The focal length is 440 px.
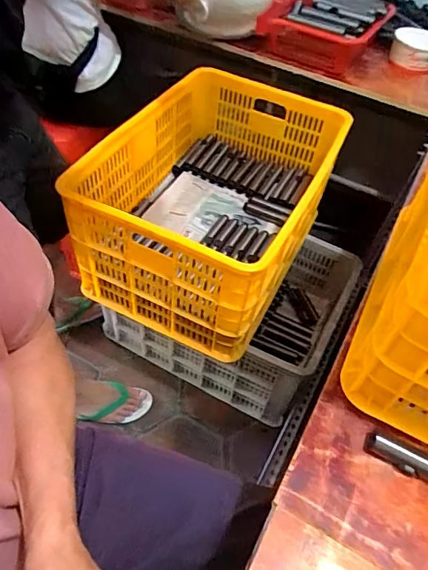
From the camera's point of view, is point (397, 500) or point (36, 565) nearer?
point (36, 565)

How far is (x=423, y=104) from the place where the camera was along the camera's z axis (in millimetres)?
985

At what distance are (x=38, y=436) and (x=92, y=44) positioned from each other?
0.969m

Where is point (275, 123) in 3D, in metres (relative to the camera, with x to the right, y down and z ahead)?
(0.159, -0.419, 1.141)

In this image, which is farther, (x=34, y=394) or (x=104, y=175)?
(x=104, y=175)

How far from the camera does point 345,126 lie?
1.072m

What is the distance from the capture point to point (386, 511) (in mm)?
457

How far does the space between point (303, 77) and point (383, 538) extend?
103.0 cm

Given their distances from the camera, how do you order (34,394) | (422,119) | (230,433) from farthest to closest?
(230,433)
(422,119)
(34,394)

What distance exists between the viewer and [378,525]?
1.471 ft

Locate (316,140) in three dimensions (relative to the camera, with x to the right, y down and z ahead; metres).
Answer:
(0.265, -0.375, 1.134)

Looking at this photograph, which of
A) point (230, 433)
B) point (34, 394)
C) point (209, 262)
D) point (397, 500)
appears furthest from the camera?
point (230, 433)

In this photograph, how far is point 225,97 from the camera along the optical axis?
1167 mm

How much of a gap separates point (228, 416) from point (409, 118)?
87.6 centimetres

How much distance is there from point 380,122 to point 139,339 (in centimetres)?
83.9

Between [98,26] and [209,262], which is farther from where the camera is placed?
[98,26]

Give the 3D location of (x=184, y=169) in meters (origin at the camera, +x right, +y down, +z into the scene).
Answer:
(-0.078, -0.307, 1.169)

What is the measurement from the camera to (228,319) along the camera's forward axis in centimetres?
83.6

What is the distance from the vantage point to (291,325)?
4.038ft

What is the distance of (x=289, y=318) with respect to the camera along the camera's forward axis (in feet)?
4.093

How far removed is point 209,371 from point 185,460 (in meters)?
0.526

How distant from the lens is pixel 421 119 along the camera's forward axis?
1.024 m

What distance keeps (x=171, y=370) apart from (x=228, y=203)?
0.488m
